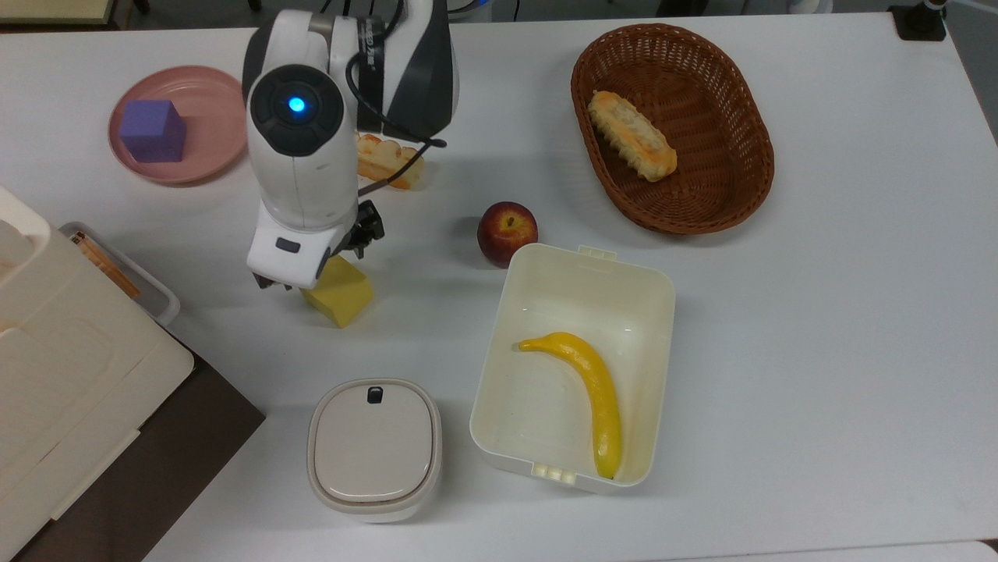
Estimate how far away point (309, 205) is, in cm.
58.9
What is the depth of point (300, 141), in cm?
52.4
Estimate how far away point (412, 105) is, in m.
0.60
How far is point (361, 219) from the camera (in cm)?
76.9
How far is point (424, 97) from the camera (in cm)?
60.0
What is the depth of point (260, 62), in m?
0.58
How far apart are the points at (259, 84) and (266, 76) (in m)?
0.009
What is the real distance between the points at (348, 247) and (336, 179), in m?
0.23
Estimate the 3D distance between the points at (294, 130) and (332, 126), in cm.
2.8
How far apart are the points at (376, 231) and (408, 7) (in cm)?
26.6
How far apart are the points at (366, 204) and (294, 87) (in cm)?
25.3
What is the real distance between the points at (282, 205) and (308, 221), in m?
0.03
